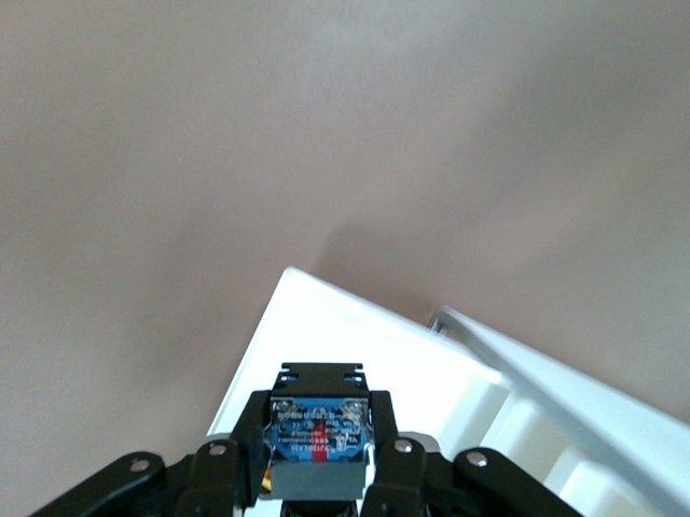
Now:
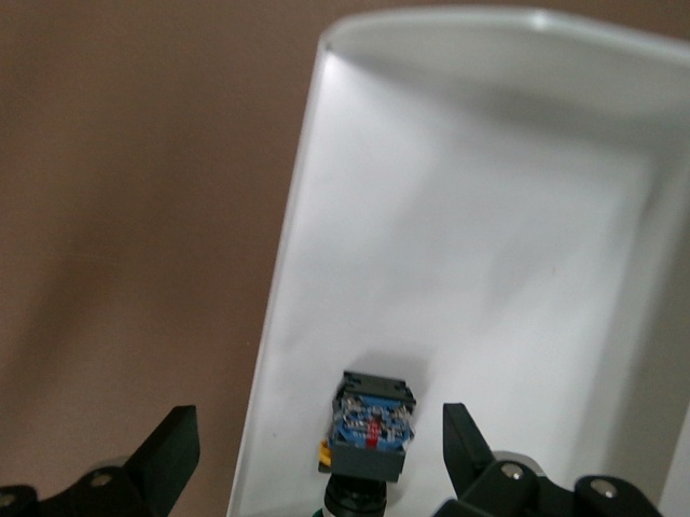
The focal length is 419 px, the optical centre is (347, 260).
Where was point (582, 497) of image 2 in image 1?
on the gripper
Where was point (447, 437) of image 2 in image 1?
on the gripper
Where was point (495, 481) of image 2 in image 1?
on the gripper
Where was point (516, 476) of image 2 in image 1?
on the gripper
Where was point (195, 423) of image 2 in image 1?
on the gripper
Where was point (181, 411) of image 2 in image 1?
on the gripper
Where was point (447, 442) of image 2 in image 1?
on the gripper
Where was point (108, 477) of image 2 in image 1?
on the gripper
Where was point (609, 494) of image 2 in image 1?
on the gripper
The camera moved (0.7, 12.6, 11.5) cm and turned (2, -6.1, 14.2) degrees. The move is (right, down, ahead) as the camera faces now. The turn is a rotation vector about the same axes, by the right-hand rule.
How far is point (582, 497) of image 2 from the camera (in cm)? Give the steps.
Same point in image 1: it moves with the camera, so can't triangulate
Estimated depth ≈ 9.5 cm
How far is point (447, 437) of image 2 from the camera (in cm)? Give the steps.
Same point in image 1: it moves with the camera, so can't triangulate
Estimated depth ≈ 14.1 cm
